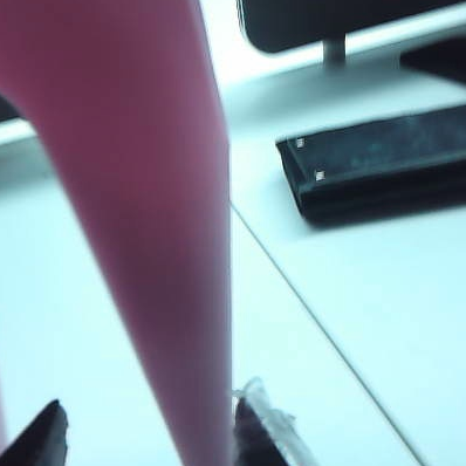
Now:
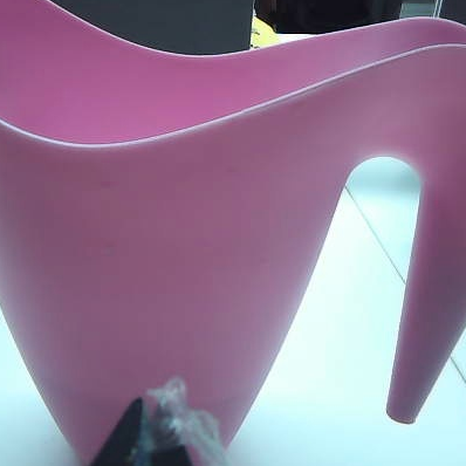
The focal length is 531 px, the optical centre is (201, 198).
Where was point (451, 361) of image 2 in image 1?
[322, 327]
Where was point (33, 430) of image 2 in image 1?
out of view
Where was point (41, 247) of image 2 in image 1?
out of view
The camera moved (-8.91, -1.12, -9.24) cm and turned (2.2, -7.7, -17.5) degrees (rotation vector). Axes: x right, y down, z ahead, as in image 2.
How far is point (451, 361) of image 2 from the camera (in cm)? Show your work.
In image 1: (322, 327)
Lens distortion: small
Corrected for the turn = (322, 327) rotated by (-2.2, 7.7, 17.5) degrees = (350, 397)
Parallax in x = 350 - 451 = -101 px
Pixels from centre = 350 - 201 = 149 px
Depth = (focal length * move right - pixels from centre * move ahead) / parallax = (531 * (-8.91) - 149 * (-9.24)) / (-101) = (-4731.21 - (-1376.76)) / (-101) = -3354.45 / (-101) = 33.2 cm
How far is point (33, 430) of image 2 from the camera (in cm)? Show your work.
In image 1: out of view, so can't triangulate
Estimated depth ≈ 28.0 cm
